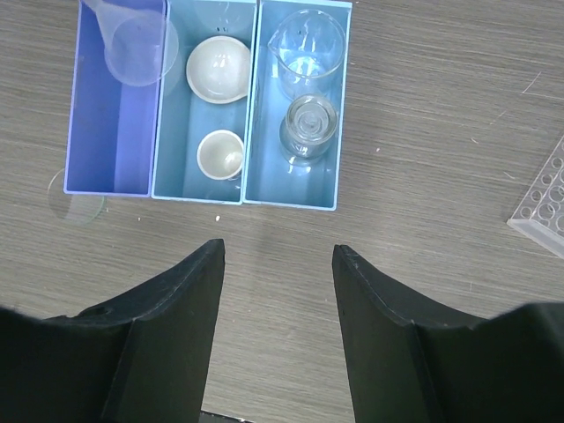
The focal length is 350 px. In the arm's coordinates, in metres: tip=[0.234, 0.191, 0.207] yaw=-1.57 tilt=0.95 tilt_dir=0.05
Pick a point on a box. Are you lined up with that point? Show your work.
Box: pixel (247, 197)
Where the gripper would land if it went straight down: (292, 243)
Error right in the image: about -0.035 m
Error up in the image: about 0.038 m
Image right, in the arm's axes = (cos(yaw), sin(yaw)) = (cos(-1.57), sin(-1.57)) = (0.001, -1.000)
Image up, in the arm's axes = (-sin(yaw), cos(yaw)) = (1.000, 0.001)
Move = error right * image right + error up * image up = -0.035 * (0.001, -1.000) + 0.038 * (1.000, 0.001) = (0.038, 0.035) m
Target = tip + move = (0.234, 0.191) + (0.038, 0.035) = (0.272, 0.226) m
Distance to move = sqrt(0.038^2 + 0.035^2) = 0.052 m
Lined up (within 0.02 m)? 0.052 >= 0.02, so no
